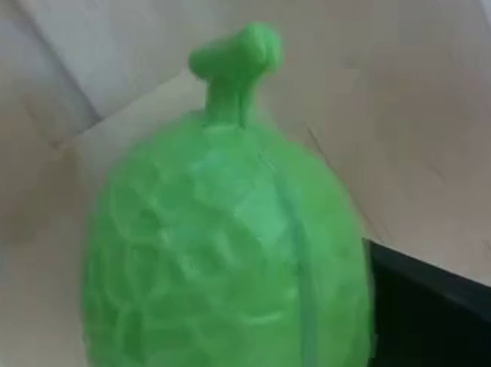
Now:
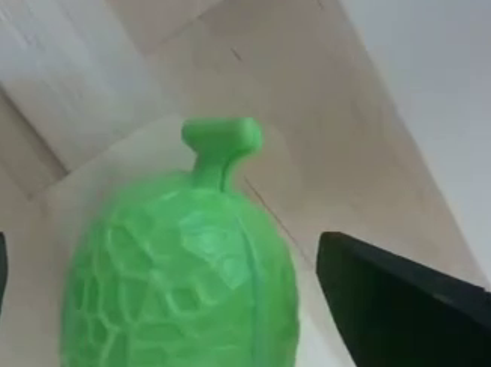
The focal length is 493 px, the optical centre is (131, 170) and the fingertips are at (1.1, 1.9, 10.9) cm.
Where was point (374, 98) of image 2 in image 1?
[473, 37]
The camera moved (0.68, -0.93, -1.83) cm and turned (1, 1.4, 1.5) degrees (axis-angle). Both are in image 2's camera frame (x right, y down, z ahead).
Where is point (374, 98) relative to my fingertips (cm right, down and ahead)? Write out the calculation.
Match in image 1: (473, 37)
Lens distortion: small
Corrected for the turn = (473, 37) rotated by (-1, -1.4, -1.5) degrees = (451, 40)
Parallax in x = 451 − 374 = 77 px
Pixels from centre = 451 − 131 = 320 px
Depth = (focal length × move right − pixels from centre × move ahead) / parallax = (493 × 0.68 − 320 × (-1.83)) / 77 = (335.24 − (-585.6)) / 77 = 920.84 / 77 = 12.0 cm
Right of the camera = (x − centre x) × depth / focal length = (374 − 131) × 12.0 / 493 = 5.9 cm
Down from the camera = (y − centre y) × depth / focal length = (98 − 170) × 12.0 / 493 = -1.8 cm
Offset = (right, down, depth) − fingertips = (5.9, -1.8, 12.0) − (1.1, 1.9, 10.9) = (4.8, -3.7, 1.1) cm
Between the fingers? no
